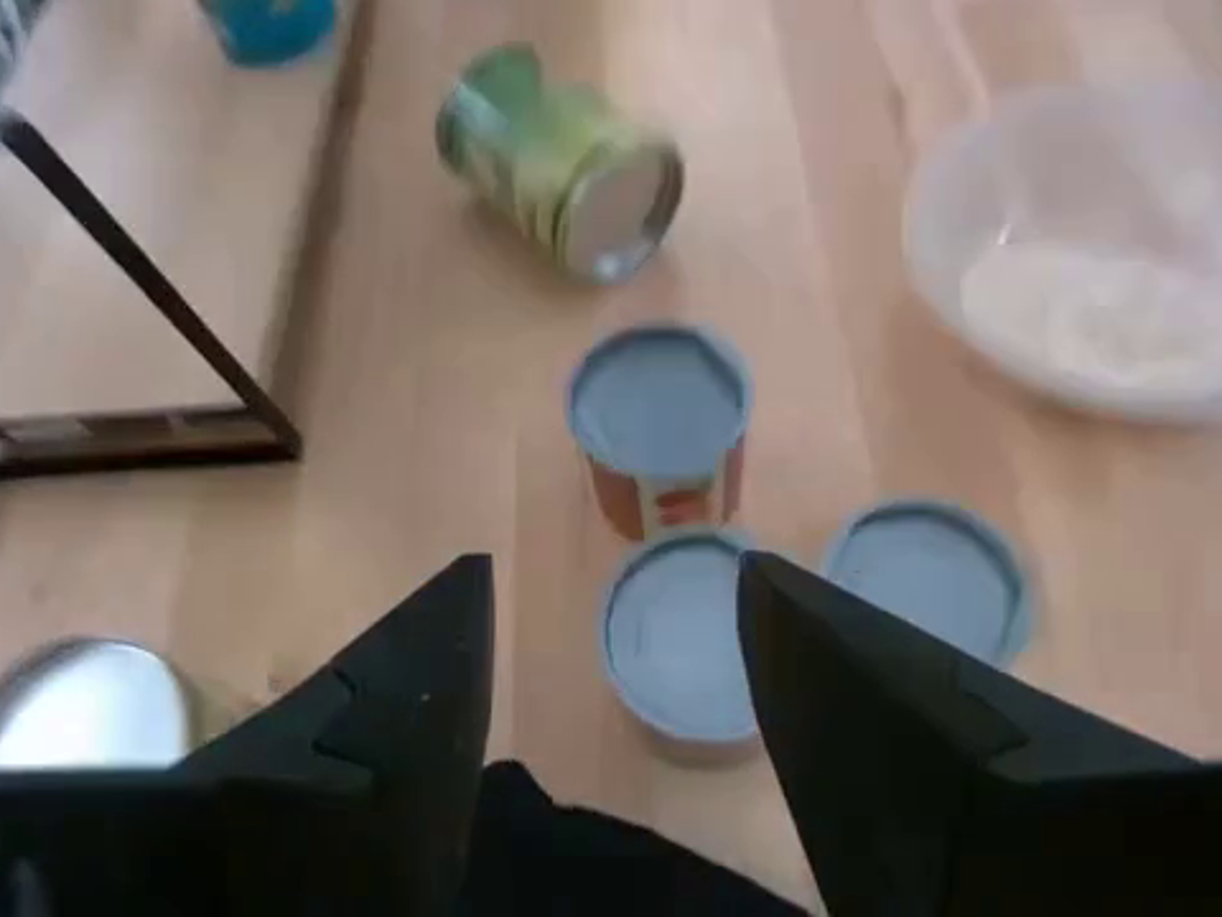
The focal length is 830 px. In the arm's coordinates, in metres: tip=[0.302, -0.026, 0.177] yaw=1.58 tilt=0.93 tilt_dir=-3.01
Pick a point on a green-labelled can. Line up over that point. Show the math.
Green-labelled can: pixel (571, 169)
Spot straight below the gripper: (674, 818)
Gap right in the image ≈ -0.021 m
Gap up in the image ≈ 0.231 m
Image right, in the arm's axes = (cos(yaw), sin(yaw)) = (cos(1.58), sin(1.58)) = (-0.009, 1.000)
Image up, in the arm's axes = (-sin(yaw), cos(yaw)) = (-1.000, -0.009)
Move = gap right · image right + gap up · image up = -0.021 · (-0.009, 1.000) + 0.231 · (-1.000, -0.009) = (-0.231, -0.023) m
Target = tip + move = (0.302, -0.026) + (-0.231, -0.023) = (0.071, -0.049) m
Distance to move = √((-0.231)² + (-0.023)²) = 0.232 m
Already lined up (within 0.02 m)? 0.232 ≥ 0.02, so no
